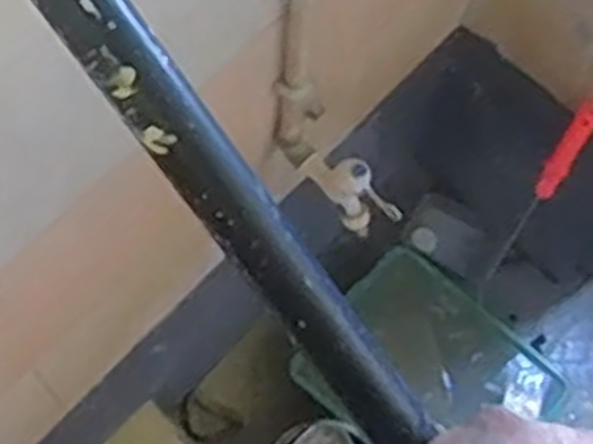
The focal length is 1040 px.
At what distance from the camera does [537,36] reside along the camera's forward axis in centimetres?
145.7

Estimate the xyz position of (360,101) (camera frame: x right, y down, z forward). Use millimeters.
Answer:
(92, -174, 1500)

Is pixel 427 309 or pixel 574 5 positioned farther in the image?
pixel 427 309

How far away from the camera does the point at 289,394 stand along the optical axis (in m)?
1.848

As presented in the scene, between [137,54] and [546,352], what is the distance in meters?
1.779

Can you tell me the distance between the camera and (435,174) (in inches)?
76.59

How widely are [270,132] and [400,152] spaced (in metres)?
0.743

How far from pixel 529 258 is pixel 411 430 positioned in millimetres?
1711

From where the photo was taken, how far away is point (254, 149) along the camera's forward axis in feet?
4.063

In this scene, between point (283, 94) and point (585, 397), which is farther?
point (585, 397)

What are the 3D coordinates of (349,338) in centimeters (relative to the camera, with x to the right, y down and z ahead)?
(1.4, 3.2, 28.7)

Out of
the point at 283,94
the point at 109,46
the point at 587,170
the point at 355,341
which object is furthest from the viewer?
the point at 587,170

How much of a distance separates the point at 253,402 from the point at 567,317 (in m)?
0.602

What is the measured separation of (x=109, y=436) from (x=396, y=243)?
669 mm

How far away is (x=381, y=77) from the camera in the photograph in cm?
149.4

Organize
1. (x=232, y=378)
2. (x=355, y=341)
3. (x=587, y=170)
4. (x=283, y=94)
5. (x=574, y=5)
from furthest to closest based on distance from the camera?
1. (x=232, y=378)
2. (x=587, y=170)
3. (x=574, y=5)
4. (x=283, y=94)
5. (x=355, y=341)

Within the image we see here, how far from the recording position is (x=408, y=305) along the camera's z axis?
5.854 feet

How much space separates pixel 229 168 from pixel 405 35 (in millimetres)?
1227

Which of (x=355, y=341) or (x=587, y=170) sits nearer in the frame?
(x=355, y=341)

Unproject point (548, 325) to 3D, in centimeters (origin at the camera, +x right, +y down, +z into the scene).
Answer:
(46.1, 18.9, 193.3)

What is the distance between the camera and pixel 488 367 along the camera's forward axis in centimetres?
180.9

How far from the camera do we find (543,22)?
4.634 ft

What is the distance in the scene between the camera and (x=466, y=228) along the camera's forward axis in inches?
77.76
